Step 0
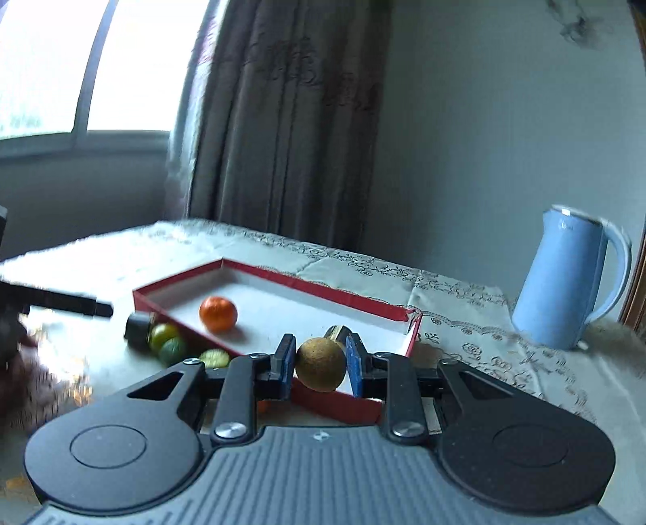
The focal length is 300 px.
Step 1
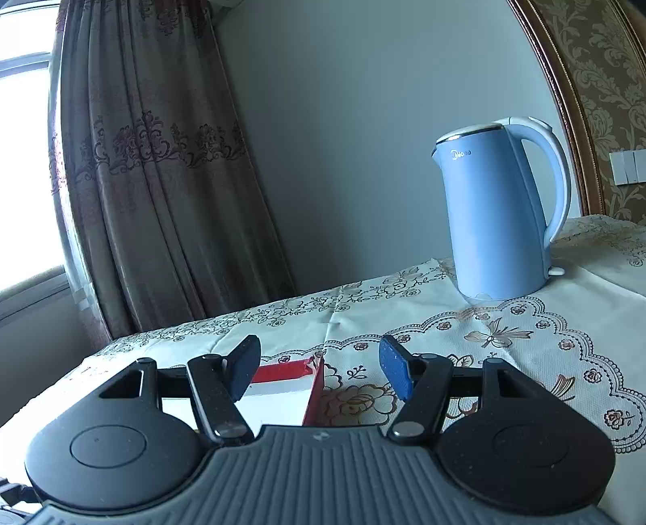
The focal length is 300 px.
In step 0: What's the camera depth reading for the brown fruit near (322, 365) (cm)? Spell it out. Twelve centimetres.
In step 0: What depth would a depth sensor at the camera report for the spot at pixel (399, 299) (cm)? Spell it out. Fifty-one centimetres.
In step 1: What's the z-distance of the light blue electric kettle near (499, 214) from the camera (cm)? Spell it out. Thirty-three centimetres.
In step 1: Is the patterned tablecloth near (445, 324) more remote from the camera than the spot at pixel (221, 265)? No.
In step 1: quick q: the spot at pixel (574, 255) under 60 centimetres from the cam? Yes.
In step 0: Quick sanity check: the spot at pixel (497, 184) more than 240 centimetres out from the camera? No.
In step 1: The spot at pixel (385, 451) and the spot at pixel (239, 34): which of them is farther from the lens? The spot at pixel (239, 34).
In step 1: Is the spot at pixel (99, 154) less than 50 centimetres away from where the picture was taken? No.
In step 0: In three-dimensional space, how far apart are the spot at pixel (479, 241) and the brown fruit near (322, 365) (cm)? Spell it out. One hundred fourteen centimetres.
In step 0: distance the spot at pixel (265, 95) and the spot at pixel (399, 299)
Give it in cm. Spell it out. Eighty-five centimetres.
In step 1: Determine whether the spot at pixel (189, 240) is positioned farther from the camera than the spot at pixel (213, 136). No.
